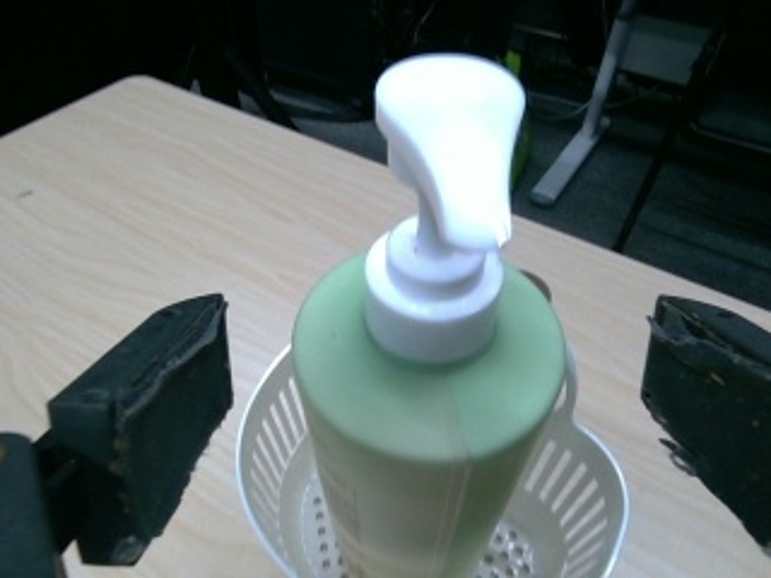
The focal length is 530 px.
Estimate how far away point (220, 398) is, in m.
0.088
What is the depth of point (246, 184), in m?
0.500
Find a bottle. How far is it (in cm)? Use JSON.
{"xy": [430, 348], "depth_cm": 12.6}
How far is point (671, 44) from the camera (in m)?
1.372
